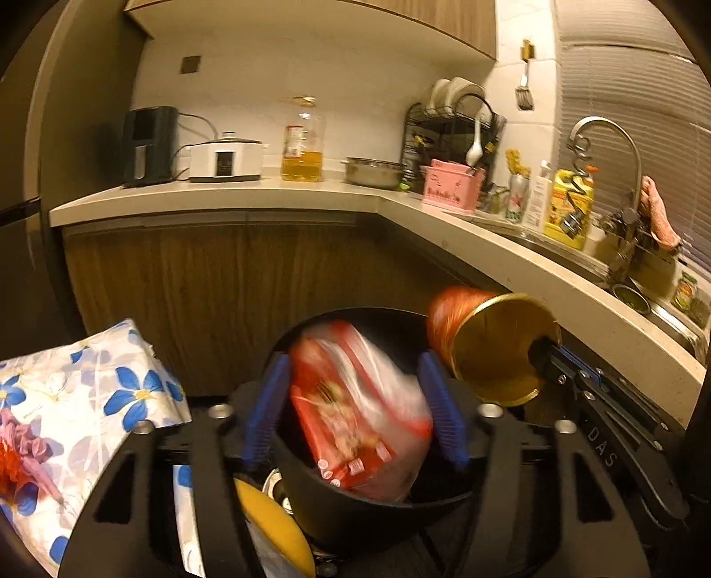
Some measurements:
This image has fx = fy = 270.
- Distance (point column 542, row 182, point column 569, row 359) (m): 0.812
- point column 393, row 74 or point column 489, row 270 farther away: point column 393, row 74
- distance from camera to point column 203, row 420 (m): 0.068
